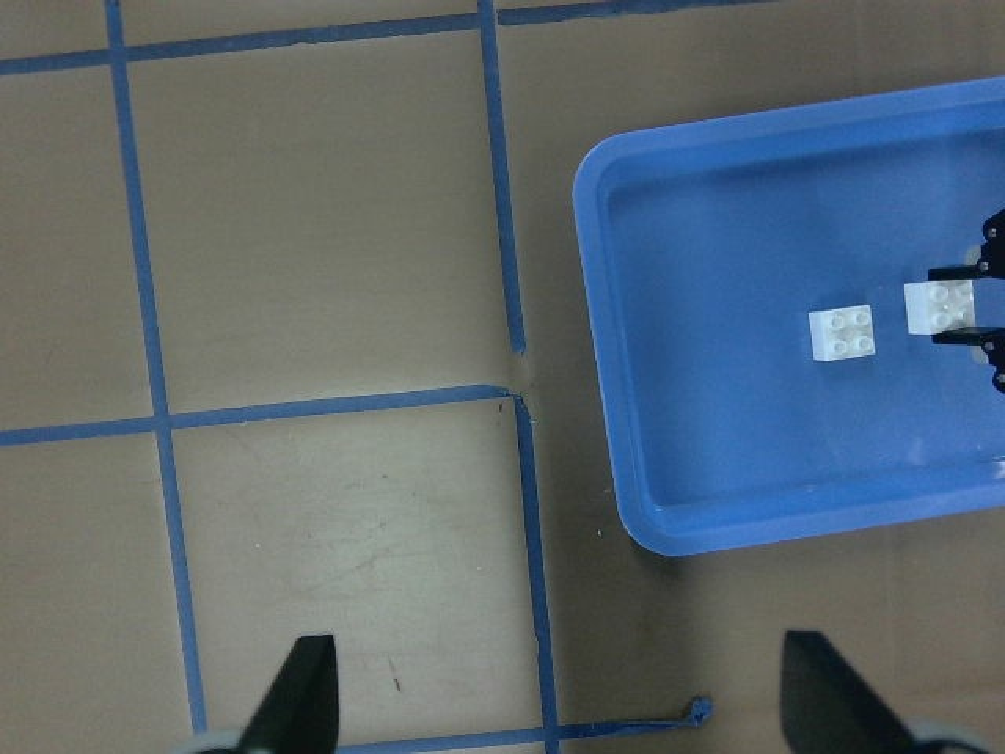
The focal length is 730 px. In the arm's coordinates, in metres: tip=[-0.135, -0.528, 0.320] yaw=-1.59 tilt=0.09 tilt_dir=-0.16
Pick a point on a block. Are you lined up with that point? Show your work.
Block: pixel (839, 330)
Spot straight below the gripper: (523, 454)
Error right in the image ≈ 0.201 m
Error up in the image ≈ 0.078 m
Image right, in the arm's axes = (cos(yaw), sin(yaw)) = (cos(-1.59), sin(-1.59)) = (-0.019, -1.000)
Image up, in the arm's axes = (-sin(yaw), cos(yaw)) = (1.000, -0.019)
Move = error right × image right + error up × image up = 0.201 × (-0.019, -1.000) + 0.078 × (1.000, -0.019) = (0.074, -0.202) m
New position = tip + move = (-0.135, -0.528) + (0.074, -0.202) = (-0.061, -0.730) m
Length of the move = √(0.074² + (-0.202)²) = 0.215 m
Lined up (within 0.02 m)? 0.215 ≥ 0.02, so no
